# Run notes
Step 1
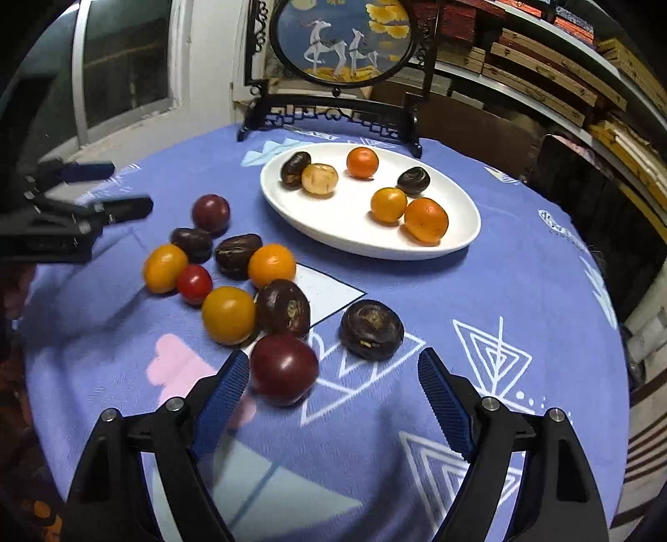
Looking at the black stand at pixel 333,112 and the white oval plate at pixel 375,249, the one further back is the black stand.
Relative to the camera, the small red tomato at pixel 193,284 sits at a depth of 6.3 in.
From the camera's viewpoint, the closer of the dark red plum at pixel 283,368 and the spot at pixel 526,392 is the dark red plum at pixel 283,368.
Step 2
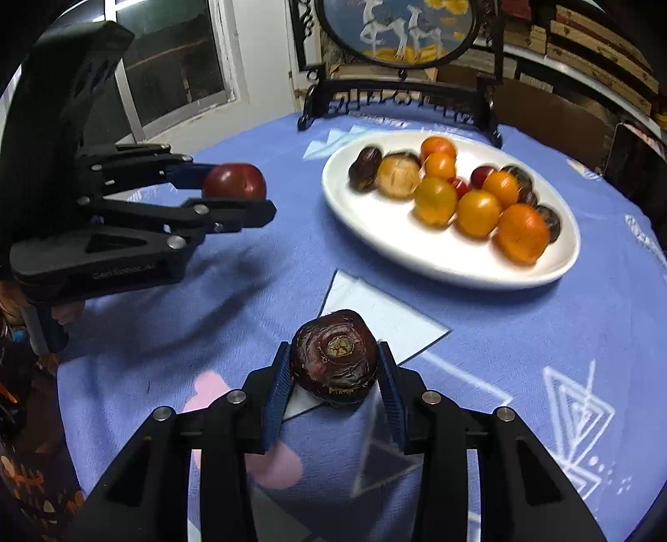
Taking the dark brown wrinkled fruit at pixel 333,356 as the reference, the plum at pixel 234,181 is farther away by 0.8 in.
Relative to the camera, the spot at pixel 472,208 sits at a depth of 6.8 in.
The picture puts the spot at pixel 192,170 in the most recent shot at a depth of 5.2 in.
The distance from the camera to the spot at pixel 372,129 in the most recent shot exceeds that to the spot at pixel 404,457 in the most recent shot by 11.4 in.
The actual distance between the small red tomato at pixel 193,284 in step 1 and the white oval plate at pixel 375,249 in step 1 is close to 5.3 in.
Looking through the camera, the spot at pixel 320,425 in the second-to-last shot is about 5.1 in away.
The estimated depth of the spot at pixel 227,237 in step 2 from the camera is 8.9 in.
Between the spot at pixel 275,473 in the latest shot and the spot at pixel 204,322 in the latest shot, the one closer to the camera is the spot at pixel 275,473 in the latest shot.
